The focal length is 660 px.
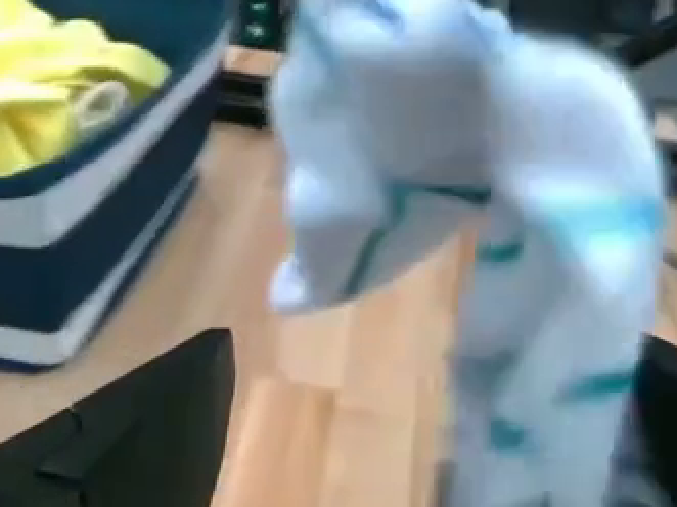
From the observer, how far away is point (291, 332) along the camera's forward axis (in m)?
0.405

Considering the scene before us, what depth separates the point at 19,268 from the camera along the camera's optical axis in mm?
300

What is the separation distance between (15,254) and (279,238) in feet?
0.698

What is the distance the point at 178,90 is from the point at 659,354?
0.344 m

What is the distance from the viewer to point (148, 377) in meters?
0.086

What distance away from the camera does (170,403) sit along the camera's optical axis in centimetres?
8.0

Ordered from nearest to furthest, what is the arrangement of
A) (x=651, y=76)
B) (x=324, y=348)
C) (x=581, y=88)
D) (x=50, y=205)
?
(x=581, y=88)
(x=50, y=205)
(x=324, y=348)
(x=651, y=76)

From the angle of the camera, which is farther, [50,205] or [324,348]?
[324,348]

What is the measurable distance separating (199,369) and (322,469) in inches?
10.12

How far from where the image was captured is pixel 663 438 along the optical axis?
8.6cm

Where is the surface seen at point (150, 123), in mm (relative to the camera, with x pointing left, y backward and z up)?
(99, -354, 69)

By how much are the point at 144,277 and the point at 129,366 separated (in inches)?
3.12

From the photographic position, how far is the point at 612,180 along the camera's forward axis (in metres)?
0.070

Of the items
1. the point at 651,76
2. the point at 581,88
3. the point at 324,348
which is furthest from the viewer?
the point at 651,76

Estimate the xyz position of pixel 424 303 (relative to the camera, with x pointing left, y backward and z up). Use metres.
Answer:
(-0.057, -0.438, -0.033)

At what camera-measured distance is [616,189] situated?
70 mm

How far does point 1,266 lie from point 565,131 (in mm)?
289

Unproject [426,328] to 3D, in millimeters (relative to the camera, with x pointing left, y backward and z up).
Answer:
(-56, -420, -47)

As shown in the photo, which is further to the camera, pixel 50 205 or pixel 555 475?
pixel 50 205

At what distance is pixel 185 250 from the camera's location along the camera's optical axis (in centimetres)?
45.9

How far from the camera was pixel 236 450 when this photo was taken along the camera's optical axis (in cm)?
33.3

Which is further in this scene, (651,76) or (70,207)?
(651,76)

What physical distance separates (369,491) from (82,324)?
17.2 cm
